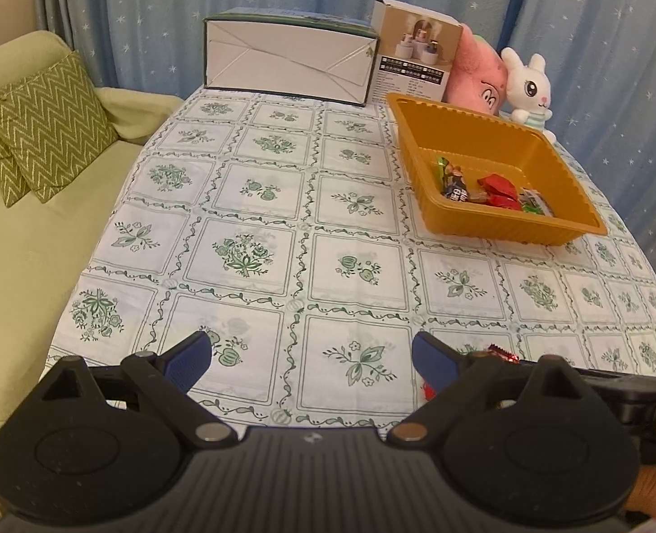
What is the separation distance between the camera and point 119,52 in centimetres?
81.9

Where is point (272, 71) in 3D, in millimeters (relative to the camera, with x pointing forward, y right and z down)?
(463, -84, -308)

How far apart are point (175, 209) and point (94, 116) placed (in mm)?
877

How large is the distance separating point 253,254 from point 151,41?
1.021m

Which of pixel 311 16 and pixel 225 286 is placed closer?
pixel 225 286

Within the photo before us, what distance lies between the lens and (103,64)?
860 millimetres

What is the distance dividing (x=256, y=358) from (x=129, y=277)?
12.6 centimetres

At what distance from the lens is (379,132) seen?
454 millimetres

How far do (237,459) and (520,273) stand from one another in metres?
0.351

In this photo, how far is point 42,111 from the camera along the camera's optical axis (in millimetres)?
619

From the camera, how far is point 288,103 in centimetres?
47.4

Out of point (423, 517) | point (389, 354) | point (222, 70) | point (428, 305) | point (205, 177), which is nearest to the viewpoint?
point (423, 517)

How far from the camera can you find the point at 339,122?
0.456 metres

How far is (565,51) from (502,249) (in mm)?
634

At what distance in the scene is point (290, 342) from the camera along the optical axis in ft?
0.778

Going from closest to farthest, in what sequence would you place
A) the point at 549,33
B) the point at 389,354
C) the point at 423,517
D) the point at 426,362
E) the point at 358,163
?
1. the point at 423,517
2. the point at 426,362
3. the point at 389,354
4. the point at 358,163
5. the point at 549,33

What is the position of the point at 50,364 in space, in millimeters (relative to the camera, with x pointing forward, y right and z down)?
(176, -201, 74)

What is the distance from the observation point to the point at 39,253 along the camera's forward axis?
0.600 meters

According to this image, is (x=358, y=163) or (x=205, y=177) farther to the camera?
(x=358, y=163)

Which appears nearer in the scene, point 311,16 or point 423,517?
point 423,517

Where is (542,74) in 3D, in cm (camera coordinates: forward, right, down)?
(45.9, 40.9, -35.4)

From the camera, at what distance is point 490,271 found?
0.316 meters

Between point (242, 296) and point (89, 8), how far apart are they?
1249 mm
